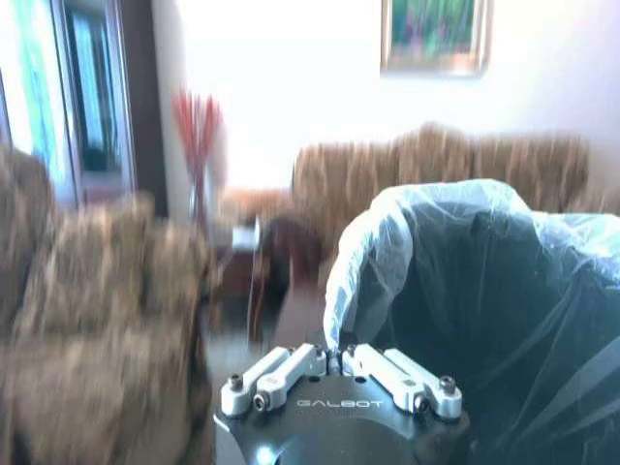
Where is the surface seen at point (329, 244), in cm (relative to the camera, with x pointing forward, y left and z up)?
(179.0, -10.0, -3.8)

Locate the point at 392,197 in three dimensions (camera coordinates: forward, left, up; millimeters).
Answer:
(247, -63, 23)

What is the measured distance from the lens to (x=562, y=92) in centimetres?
233.8

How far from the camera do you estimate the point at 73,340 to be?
100.1 cm

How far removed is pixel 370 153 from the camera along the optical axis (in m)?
2.237

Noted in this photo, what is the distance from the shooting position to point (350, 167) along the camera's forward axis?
7.285ft

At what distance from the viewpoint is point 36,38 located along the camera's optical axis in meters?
2.167

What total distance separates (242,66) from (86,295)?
1.831 meters

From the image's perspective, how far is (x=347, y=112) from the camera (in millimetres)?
2473

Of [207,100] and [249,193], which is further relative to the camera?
[207,100]

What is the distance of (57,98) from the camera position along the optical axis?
7.216 ft

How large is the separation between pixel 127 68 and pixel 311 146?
4.324 feet

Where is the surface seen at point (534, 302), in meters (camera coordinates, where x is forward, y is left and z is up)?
(0.239, -0.171, -0.039)

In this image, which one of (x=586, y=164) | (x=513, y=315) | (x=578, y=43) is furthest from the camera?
(x=578, y=43)

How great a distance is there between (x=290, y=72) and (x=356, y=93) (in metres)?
0.530

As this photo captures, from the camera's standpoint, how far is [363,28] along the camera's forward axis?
238.3 cm

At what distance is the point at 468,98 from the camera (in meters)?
2.400

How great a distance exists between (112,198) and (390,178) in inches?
76.32

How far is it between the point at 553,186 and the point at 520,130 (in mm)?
473

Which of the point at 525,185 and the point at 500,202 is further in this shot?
the point at 525,185

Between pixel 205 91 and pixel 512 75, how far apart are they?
2375mm

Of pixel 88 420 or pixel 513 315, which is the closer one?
pixel 513 315

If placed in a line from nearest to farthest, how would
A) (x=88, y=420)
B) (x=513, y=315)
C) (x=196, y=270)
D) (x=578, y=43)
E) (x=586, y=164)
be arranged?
(x=513, y=315) < (x=88, y=420) < (x=196, y=270) < (x=586, y=164) < (x=578, y=43)
